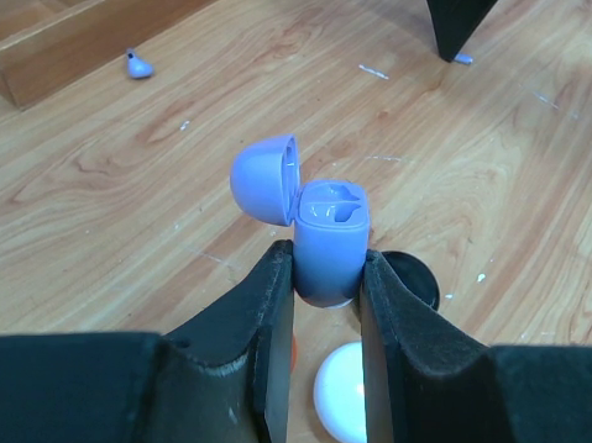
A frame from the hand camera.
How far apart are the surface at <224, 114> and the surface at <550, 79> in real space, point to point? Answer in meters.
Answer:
0.28 m
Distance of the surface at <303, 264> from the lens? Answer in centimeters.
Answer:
13 cm
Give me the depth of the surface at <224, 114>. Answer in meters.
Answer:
0.34 m
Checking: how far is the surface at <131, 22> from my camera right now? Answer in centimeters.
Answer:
35 cm
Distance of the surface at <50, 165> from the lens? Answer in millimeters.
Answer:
305 mm
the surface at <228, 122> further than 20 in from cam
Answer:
No
